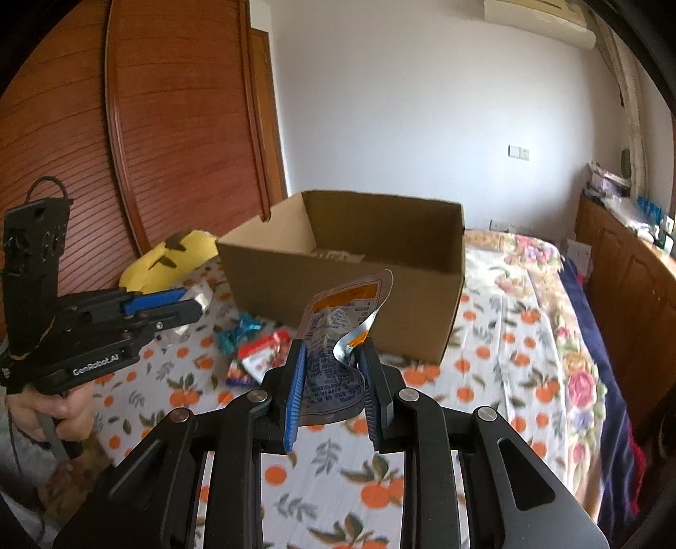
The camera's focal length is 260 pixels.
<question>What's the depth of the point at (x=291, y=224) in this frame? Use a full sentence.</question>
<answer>In camera coordinates, the point at (x=291, y=224) has a depth of 46.3cm.</answer>
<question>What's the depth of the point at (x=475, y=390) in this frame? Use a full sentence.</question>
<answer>In camera coordinates, the point at (x=475, y=390) has a depth of 23.3cm.</answer>
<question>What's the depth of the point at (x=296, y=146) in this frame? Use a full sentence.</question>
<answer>In camera coordinates, the point at (x=296, y=146) has a depth of 204.4cm.</answer>
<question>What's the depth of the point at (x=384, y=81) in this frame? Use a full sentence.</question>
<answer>In camera coordinates, the point at (x=384, y=81) has a depth of 146.4cm.</answer>
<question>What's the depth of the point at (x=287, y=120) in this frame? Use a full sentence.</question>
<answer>In camera coordinates, the point at (x=287, y=120) has a depth of 192.9cm.</answer>
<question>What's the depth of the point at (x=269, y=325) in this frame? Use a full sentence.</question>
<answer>In camera coordinates, the point at (x=269, y=325) has a depth of 35.5cm.</answer>
